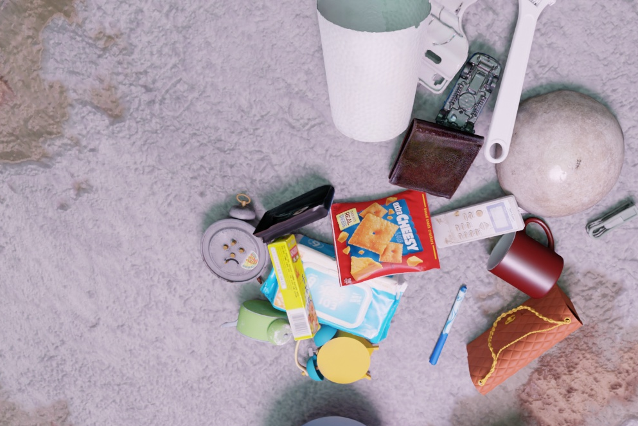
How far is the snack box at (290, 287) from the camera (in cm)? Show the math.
Edges: (280, 238), (308, 338)
Real span ~ 15.0 cm
Span in the image = sqrt((308 - 280)**2 + (338 - 238)**2) = 104 px
Focal length ~ 590 px
Distance = focal length * real span / span in the image = 590 * 15.0 / 104 = 85.1 cm
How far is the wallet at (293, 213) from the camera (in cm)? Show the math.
Edges: (253, 234), (334, 195)
Real span ~ 12.9 cm
Span in the image = sqrt((334 - 253)**2 + (234 - 195)**2) = 90 px
Distance = focal length * real span / span in the image = 590 * 12.9 / 90 = 84.6 cm
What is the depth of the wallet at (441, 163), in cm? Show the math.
Edges: (400, 148), (470, 166)
Real span ~ 9.9 cm
Span in the image = sqrt((470 - 400)**2 + (166 - 148)**2) = 72 px
Distance = focal length * real span / span in the image = 590 * 9.9 / 72 = 81.1 cm
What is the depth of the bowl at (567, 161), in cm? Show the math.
Edges: (495, 165), (622, 165)
Real span ~ 17.0 cm
Span in the image = 622 - 495 = 127 px
Distance = focal length * real span / span in the image = 590 * 17.0 / 127 = 79.0 cm
